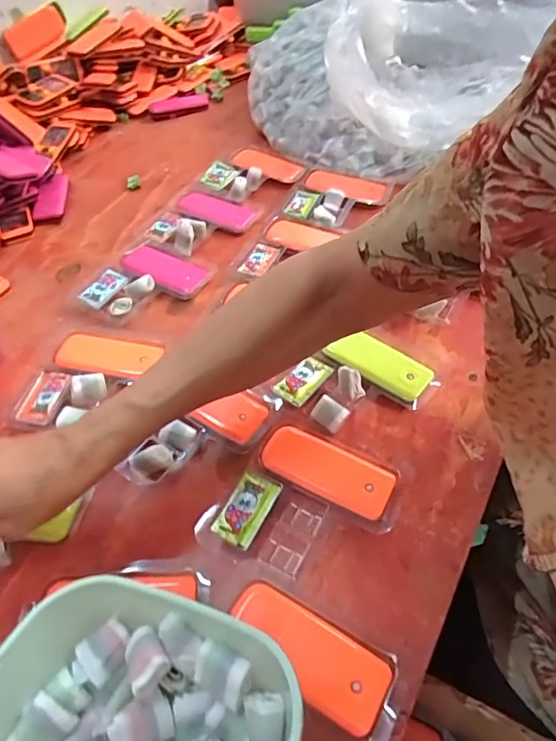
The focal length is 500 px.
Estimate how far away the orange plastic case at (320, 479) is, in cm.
40.0
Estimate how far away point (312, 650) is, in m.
0.31
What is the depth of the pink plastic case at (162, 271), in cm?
58.1
